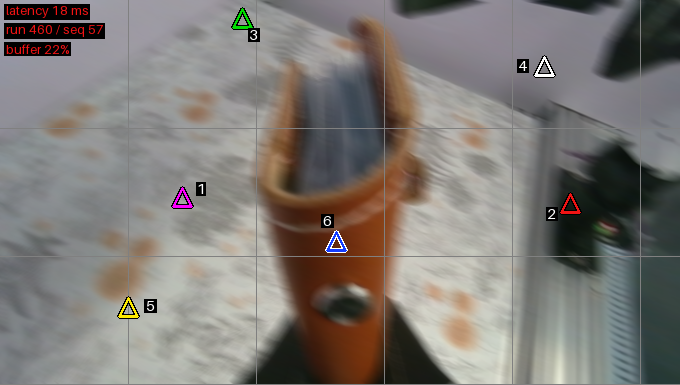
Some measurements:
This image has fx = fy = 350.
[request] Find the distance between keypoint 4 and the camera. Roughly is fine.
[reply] 71 centimetres.
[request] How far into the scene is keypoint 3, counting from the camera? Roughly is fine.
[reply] 73 centimetres.
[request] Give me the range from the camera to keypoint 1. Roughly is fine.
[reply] 46 centimetres.
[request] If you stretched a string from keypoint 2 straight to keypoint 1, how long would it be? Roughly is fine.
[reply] 58 centimetres.
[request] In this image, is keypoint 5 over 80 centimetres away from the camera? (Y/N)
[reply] N.
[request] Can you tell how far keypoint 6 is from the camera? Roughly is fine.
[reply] 4 centimetres.
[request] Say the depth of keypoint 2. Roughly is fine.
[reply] 55 centimetres.
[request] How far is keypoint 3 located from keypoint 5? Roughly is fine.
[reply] 61 centimetres.
